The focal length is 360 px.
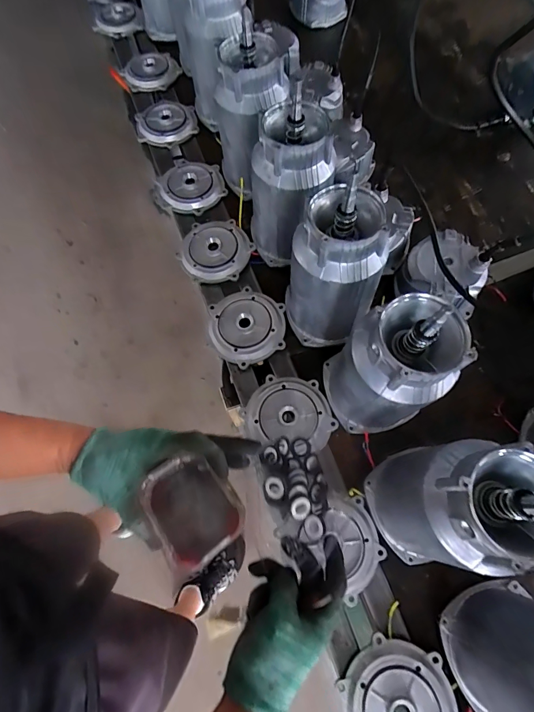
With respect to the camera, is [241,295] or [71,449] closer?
[71,449]

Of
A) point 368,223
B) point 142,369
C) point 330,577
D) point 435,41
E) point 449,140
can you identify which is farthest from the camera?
point 142,369

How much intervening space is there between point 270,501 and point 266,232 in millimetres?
408

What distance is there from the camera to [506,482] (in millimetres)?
333

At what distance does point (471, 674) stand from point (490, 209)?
711 mm

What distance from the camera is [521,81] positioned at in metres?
0.708

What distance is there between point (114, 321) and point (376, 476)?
137.5 cm

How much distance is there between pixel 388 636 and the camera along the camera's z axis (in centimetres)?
44.5

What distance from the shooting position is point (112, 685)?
0.434 meters

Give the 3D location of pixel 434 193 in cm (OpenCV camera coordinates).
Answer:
(32.2, -31.3, 69.8)

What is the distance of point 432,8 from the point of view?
0.888 meters

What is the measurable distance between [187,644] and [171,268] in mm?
1306

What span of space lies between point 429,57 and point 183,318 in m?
1.141

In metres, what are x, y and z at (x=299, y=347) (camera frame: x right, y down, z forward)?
(0.053, -0.014, 0.588)

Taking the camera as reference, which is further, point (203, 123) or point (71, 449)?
point (203, 123)

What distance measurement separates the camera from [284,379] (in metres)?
0.557

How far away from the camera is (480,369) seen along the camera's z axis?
56.8 cm

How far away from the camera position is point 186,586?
41.95 inches

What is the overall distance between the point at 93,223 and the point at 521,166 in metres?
1.615

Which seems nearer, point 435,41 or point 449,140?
point 449,140

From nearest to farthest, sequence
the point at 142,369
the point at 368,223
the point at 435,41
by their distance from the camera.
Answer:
1. the point at 368,223
2. the point at 435,41
3. the point at 142,369

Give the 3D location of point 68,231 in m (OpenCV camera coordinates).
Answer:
(-0.895, -0.562, 1.643)

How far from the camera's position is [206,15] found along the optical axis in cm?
61.0
